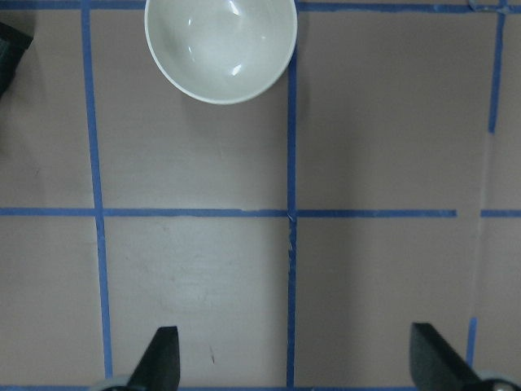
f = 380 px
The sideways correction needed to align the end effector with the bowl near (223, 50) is 6.1 centimetres left.
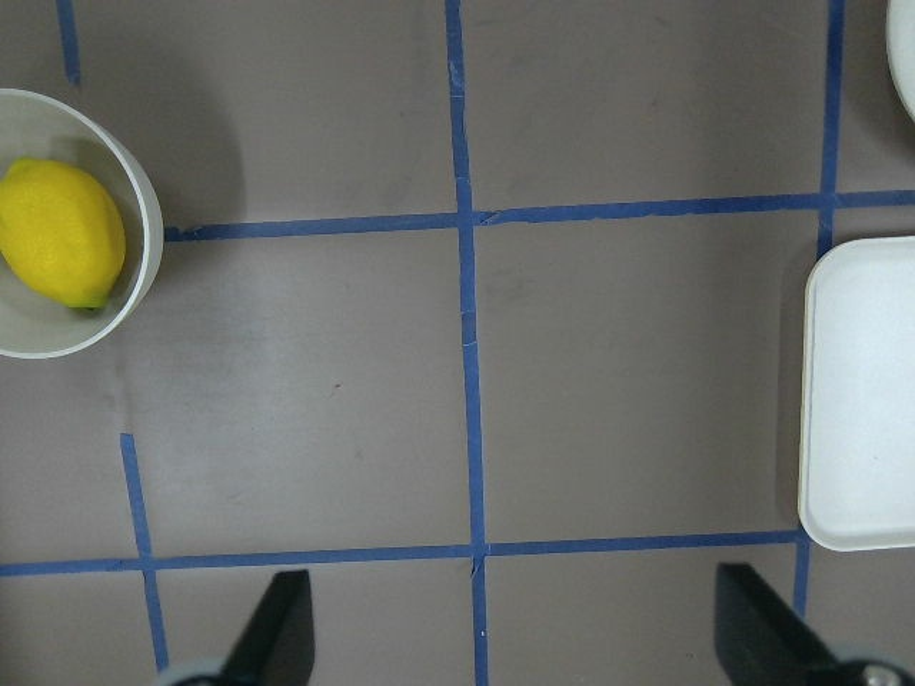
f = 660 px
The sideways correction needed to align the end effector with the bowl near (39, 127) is 27.4 centimetres left.
